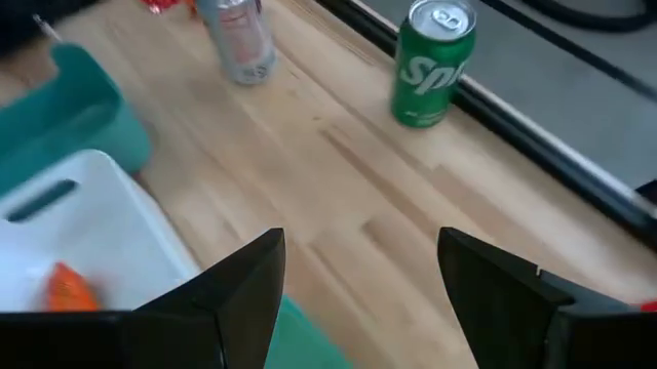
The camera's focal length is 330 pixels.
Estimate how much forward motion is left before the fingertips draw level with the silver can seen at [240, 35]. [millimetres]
Approx. 276 millimetres.
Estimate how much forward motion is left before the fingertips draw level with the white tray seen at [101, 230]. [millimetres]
Approx. 197 millimetres.
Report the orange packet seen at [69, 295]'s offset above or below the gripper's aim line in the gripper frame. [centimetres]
The up/down offset of the orange packet seen at [69, 295] from the tool axis, in the tool frame, is 12.8 centimetres down.
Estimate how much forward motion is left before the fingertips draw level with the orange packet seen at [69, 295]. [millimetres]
Approx. 130 millimetres.
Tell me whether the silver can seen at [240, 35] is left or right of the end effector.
My answer: left.
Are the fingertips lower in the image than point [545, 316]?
No.
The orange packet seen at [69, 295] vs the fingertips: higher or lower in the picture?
In the picture, the orange packet seen at [69, 295] appears lower than the fingertips.
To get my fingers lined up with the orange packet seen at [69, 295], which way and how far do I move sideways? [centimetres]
For the orange packet seen at [69, 295]: 23.4 centimetres to the left.
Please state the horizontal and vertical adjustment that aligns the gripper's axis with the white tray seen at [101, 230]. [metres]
The sideways and vertical offset from the gripper's axis to the white tray seen at [101, 230] is 0.245 metres to the left and 0.102 metres down.
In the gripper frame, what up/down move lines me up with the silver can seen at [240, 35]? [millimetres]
In the tool frame, the vertical correction needed to align with the silver can seen at [240, 35] is 80 millimetres up.
